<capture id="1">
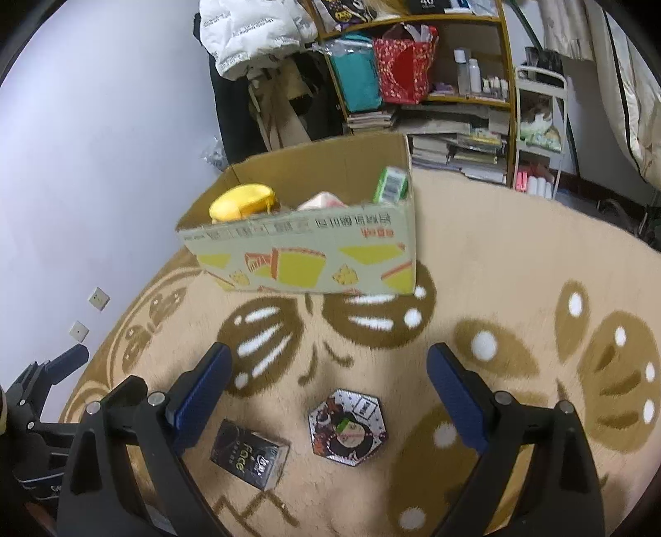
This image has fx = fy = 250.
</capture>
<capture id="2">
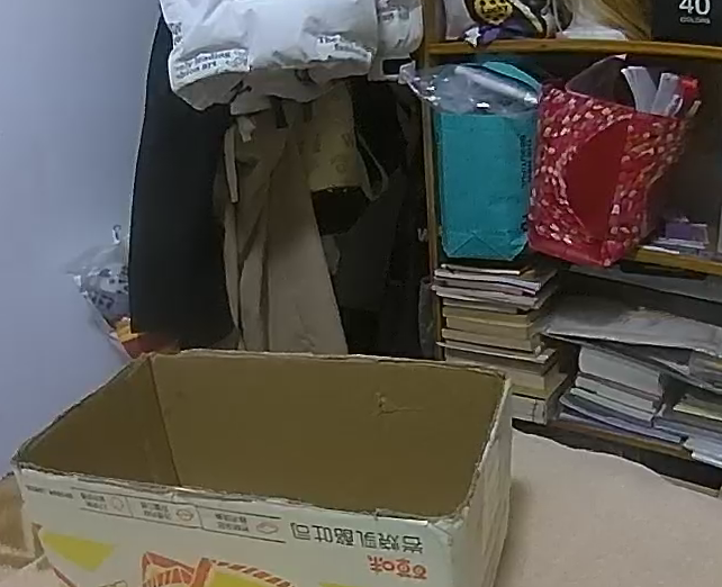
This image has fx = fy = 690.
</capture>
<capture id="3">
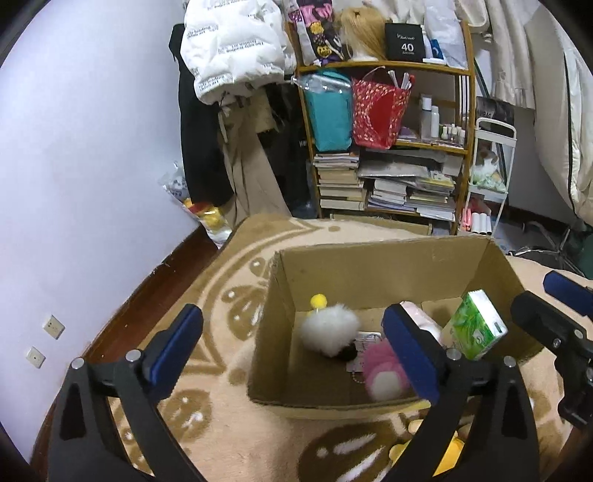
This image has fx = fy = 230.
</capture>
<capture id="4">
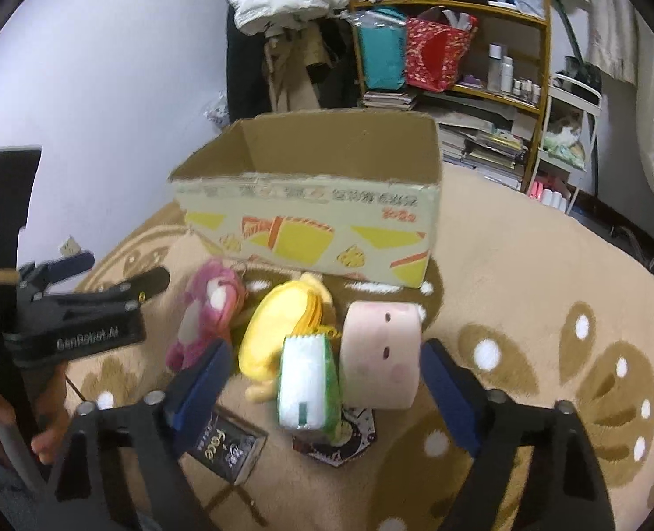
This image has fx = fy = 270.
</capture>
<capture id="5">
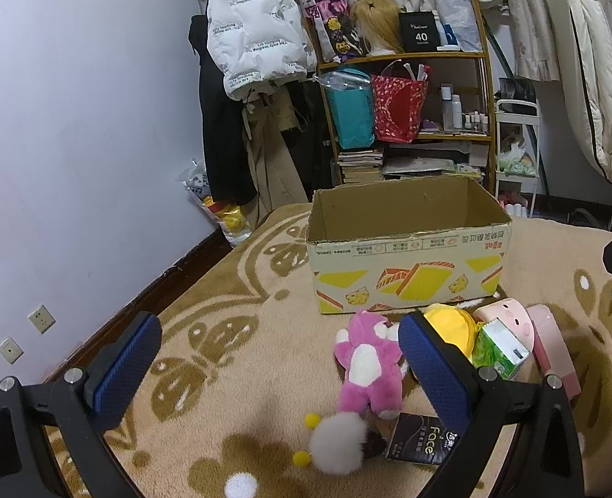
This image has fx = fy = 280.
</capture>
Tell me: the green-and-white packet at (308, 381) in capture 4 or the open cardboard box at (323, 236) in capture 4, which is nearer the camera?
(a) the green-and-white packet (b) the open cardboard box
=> (a)
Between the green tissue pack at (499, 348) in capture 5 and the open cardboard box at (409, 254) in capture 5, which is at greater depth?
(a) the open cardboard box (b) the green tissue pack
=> (a)
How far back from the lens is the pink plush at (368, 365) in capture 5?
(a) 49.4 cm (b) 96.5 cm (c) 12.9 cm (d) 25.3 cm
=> (d)
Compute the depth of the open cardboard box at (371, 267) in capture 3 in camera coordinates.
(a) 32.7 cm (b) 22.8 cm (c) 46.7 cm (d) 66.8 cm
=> (b)
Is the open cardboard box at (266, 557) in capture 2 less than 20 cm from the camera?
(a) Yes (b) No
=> (b)
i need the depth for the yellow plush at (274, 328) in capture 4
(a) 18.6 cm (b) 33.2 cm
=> (a)
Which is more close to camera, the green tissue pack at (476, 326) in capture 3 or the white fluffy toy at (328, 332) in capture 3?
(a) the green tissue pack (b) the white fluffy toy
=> (a)
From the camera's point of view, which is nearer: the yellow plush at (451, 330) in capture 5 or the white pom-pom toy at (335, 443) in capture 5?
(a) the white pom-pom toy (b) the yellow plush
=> (a)
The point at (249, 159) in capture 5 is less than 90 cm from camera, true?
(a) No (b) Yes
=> (a)
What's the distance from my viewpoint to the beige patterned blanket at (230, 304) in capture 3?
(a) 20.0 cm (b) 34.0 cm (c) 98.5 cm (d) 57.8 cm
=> (b)
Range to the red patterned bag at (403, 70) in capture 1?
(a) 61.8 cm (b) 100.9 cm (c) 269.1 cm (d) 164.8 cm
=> (a)
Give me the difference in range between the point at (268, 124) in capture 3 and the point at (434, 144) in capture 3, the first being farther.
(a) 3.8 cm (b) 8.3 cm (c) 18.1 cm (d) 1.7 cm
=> (c)
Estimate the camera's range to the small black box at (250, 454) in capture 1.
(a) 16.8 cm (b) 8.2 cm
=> (a)
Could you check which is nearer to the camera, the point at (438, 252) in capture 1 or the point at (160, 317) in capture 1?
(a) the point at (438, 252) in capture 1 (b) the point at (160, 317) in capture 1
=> (a)
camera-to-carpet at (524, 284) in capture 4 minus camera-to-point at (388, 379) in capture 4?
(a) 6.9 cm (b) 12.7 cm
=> (a)
